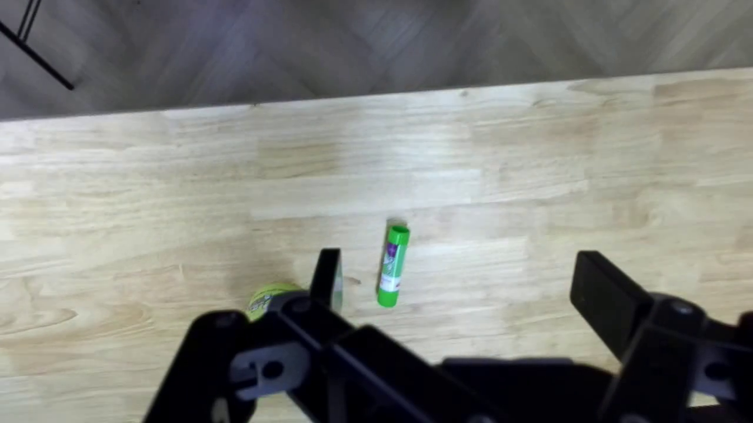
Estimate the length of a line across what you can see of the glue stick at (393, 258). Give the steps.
Real span ≈ 10.9 cm
Edge pixels: (385, 307), (400, 225)
Span in pixels = √((400 - 385)² + (307 - 225)²) = 83 px
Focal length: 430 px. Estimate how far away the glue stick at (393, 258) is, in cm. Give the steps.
Distance from the camera = focal length · real span / span in pixels = 430 · 10.9 / 83 = 56.5 cm
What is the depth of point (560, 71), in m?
1.150
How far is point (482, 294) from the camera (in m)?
0.579
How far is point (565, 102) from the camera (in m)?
0.489
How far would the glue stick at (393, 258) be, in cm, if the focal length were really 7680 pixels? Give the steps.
Distance from the camera = focal length · real span / span in pixels = 7680 · 10.9 / 83 = 1008.6 cm
